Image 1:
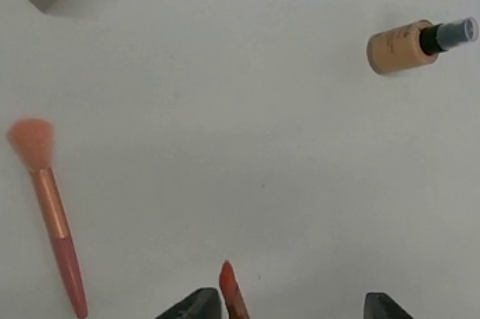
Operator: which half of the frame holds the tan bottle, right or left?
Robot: Right.
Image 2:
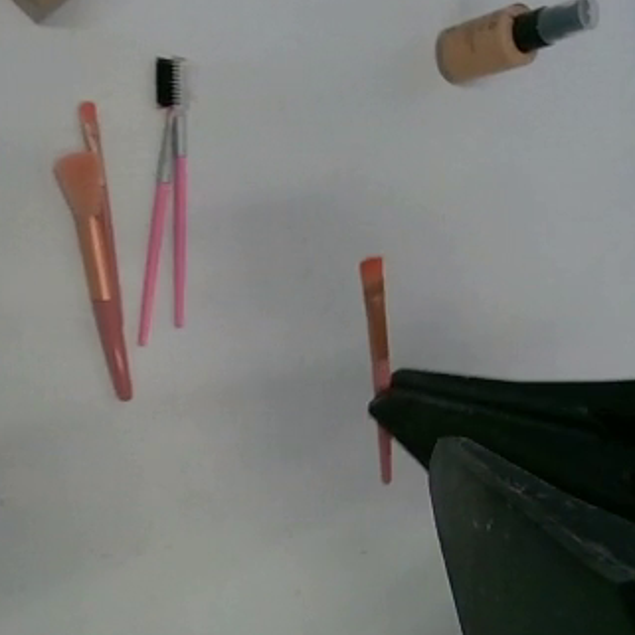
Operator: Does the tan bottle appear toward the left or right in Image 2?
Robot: Right.
